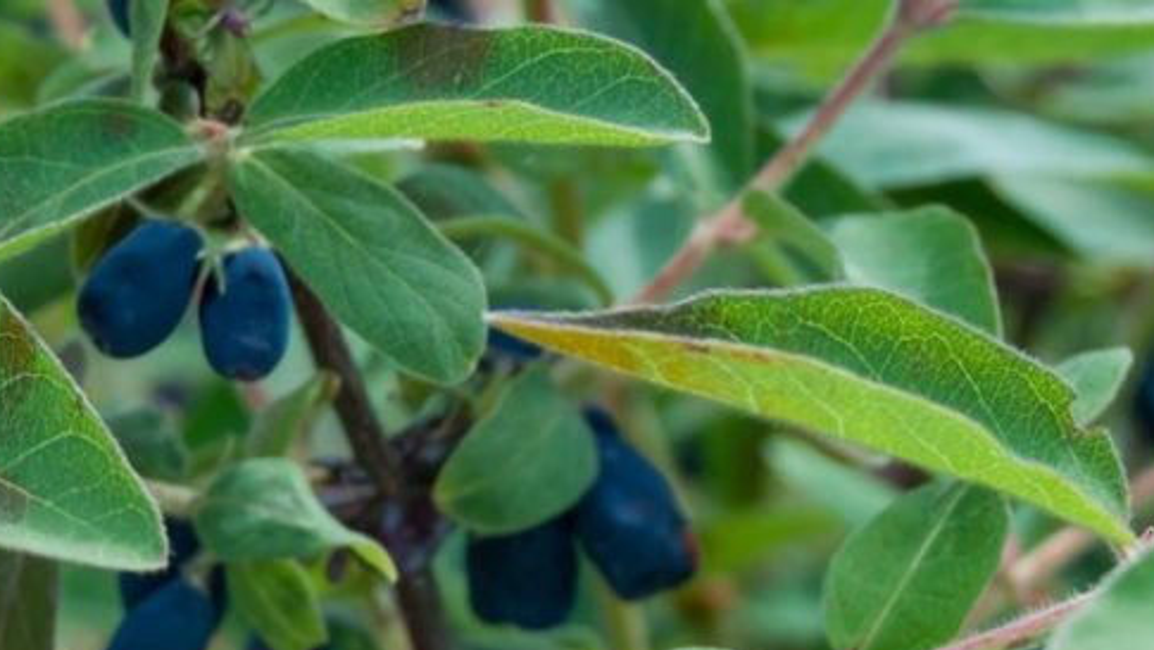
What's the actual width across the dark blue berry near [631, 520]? About 1.1cm
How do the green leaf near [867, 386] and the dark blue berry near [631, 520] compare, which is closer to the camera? The green leaf
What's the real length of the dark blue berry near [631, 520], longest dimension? About 1.9cm
